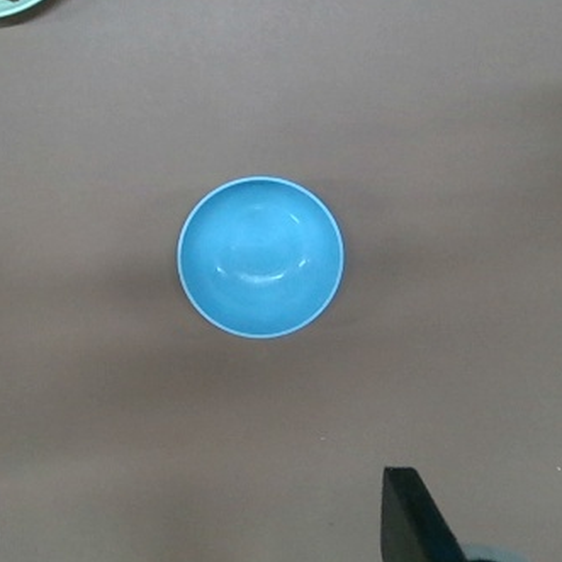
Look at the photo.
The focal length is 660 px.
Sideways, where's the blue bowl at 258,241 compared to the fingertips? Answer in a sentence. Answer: Compared with the fingertips, the blue bowl at 258,241 sits off to the side by 3.2 centimeters right.
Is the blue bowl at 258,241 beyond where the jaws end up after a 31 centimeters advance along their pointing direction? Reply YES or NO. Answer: YES
